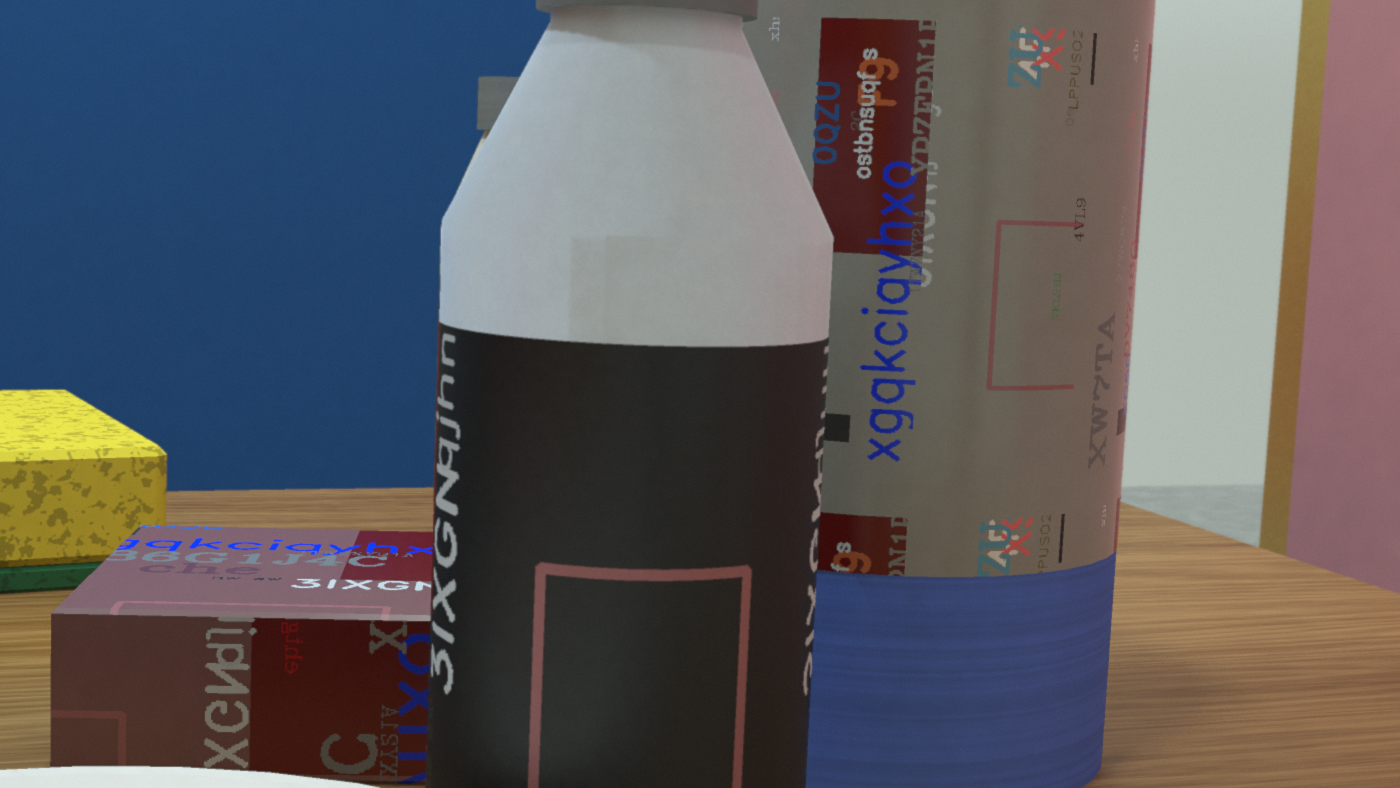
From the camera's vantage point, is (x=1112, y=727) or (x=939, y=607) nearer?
(x=939, y=607)

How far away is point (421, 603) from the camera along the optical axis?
32.7 centimetres

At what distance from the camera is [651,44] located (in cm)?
24.8

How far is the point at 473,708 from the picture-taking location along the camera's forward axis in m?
0.254

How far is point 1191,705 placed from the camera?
0.393 meters

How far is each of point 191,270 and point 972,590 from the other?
2.143 feet

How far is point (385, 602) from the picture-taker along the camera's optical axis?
326 millimetres

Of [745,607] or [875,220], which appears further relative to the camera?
[875,220]

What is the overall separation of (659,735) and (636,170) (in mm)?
72

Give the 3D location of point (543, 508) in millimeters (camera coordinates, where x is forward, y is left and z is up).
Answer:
(245, 20, -14)

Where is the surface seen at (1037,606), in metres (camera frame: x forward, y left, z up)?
(0.320, -0.056, -0.035)

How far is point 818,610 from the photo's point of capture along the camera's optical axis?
31.5 centimetres

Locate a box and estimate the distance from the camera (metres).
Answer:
(249, 654), 0.316 metres

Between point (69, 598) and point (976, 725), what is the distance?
5.94 inches

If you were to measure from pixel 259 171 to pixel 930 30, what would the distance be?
64.9 cm

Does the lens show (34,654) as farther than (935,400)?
Yes

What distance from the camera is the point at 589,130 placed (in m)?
0.245

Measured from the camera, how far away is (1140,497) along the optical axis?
554.9 centimetres
